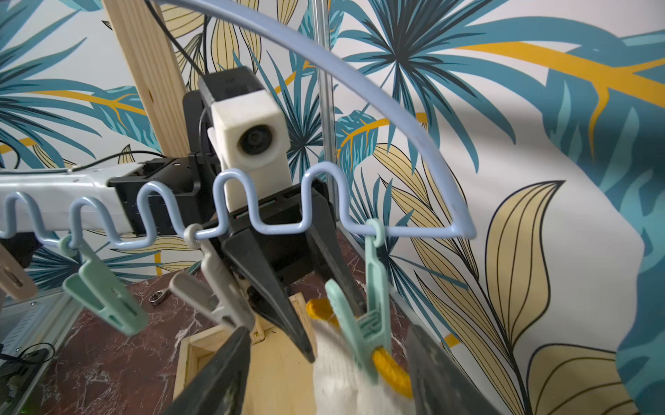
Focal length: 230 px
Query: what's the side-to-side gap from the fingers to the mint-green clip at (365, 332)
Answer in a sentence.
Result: The sideways correction needed to align the end effector with the mint-green clip at (365, 332) is 20 mm right.
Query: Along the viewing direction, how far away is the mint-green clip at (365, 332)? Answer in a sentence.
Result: Measured from the camera, the mint-green clip at (365, 332) is 124 mm away.
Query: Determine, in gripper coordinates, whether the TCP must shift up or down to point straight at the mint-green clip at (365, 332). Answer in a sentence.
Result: To aim directly at the mint-green clip at (365, 332), the end effector must shift, in its own frame, down.
